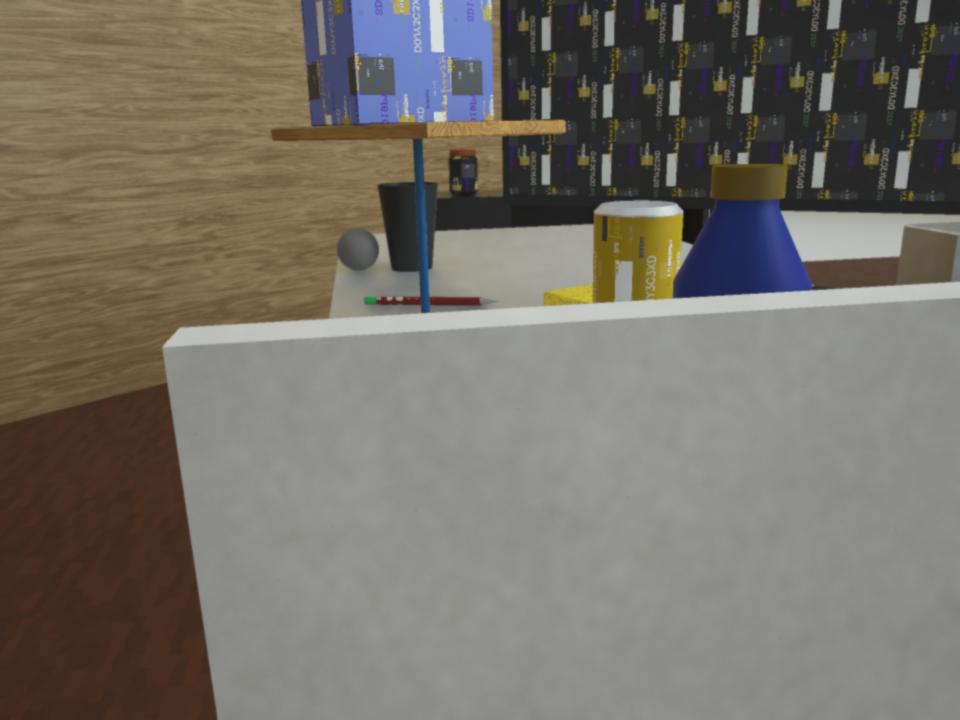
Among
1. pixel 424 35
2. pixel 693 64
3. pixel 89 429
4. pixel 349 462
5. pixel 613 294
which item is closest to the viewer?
pixel 349 462

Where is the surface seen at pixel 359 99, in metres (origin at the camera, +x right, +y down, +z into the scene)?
(-0.065, -0.142, 0.418)

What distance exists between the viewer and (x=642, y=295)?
457 millimetres

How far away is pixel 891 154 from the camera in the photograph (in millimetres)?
686

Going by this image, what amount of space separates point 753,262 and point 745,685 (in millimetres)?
160

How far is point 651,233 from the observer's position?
44.7cm

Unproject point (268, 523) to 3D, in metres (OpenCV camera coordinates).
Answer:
(-0.057, 0.044, 0.209)

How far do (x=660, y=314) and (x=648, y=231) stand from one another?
248 mm

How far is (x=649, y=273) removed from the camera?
45.3 cm

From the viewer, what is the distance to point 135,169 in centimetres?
300.9

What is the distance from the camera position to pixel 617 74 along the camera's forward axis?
30.63 inches

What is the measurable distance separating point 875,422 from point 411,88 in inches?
12.24

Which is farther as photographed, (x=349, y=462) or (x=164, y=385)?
(x=164, y=385)

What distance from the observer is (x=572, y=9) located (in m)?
0.782

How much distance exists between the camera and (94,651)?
1.560m

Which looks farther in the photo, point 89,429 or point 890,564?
point 89,429

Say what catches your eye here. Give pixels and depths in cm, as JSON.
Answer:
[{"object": "monitor", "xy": [734, 101], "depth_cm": 73.4}, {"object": "pen", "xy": [433, 300], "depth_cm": 82.3}]

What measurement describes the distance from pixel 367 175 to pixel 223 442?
12.370 ft
